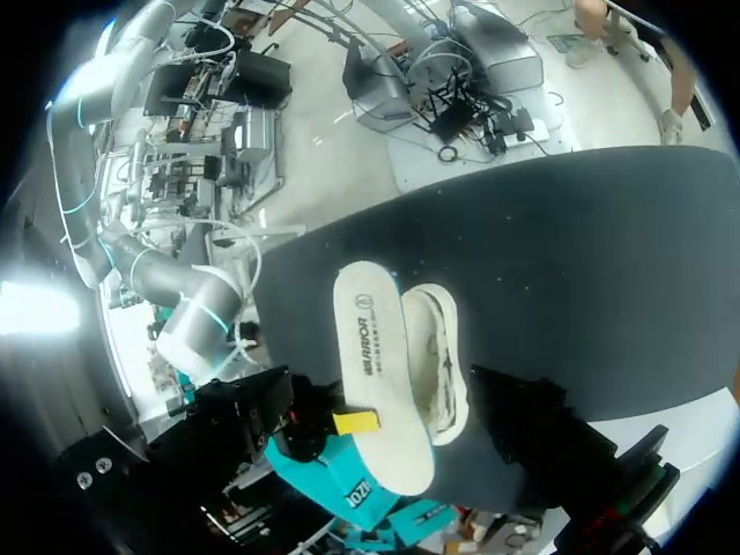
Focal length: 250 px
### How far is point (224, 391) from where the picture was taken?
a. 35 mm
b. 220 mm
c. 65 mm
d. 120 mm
c

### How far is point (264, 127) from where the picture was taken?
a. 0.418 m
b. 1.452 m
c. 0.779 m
b

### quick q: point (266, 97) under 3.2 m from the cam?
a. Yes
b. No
a

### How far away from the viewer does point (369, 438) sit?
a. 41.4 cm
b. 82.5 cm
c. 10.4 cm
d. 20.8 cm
d

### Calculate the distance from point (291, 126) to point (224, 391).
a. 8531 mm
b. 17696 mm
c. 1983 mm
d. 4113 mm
c

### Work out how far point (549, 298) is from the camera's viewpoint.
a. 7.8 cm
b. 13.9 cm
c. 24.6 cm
c

